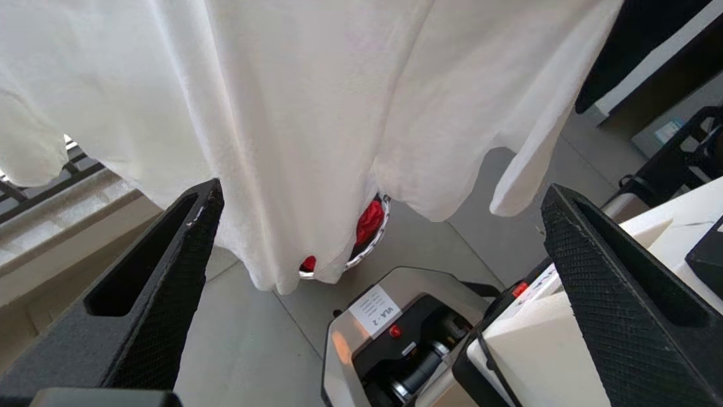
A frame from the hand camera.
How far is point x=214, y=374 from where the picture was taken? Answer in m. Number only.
1.246
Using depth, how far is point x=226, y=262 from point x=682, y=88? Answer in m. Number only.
1.649
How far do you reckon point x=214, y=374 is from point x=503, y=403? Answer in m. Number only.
1.054
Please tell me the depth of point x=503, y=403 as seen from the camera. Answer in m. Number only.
0.421
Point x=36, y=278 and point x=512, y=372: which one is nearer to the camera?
point x=512, y=372
